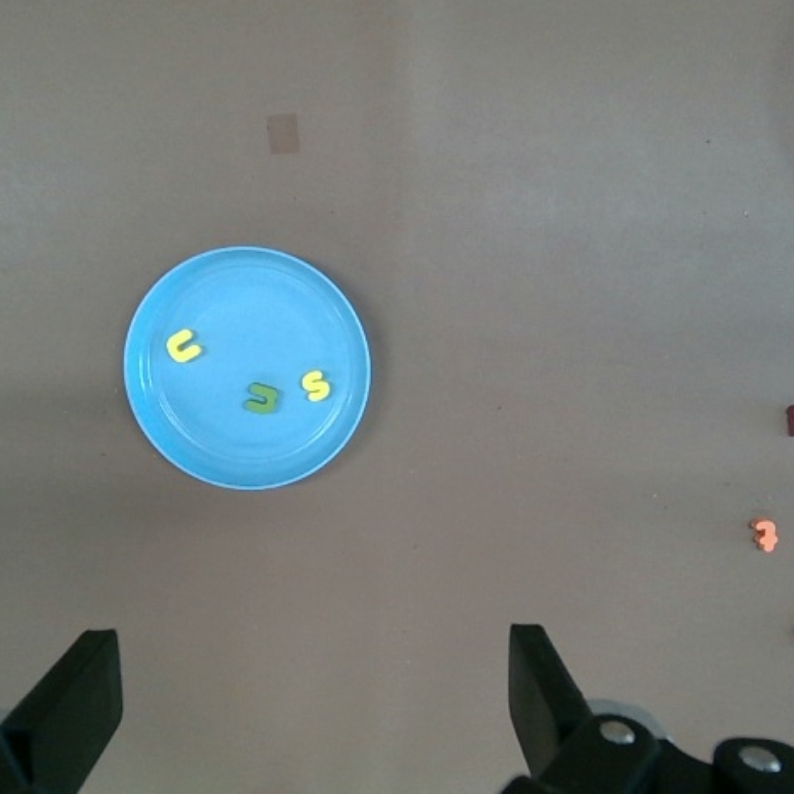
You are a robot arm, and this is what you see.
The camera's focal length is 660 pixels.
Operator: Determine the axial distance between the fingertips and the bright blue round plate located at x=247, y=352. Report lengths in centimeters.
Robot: Approx. 39.0 cm.
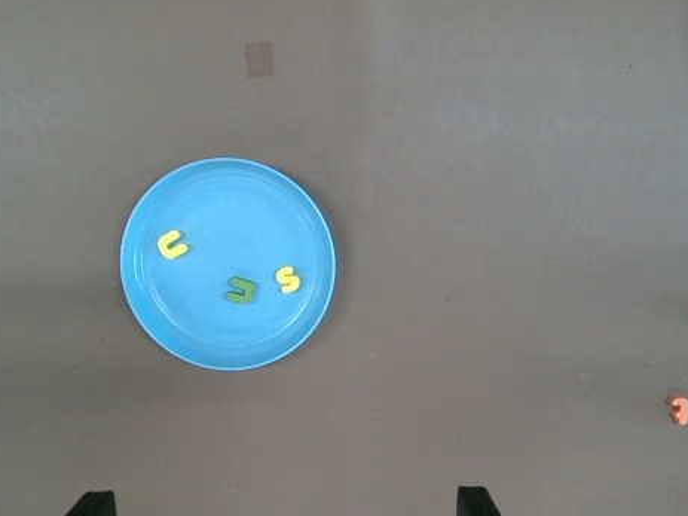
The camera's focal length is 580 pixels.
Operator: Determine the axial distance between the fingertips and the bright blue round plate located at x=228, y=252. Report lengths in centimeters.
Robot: Approx. 39.0 cm.
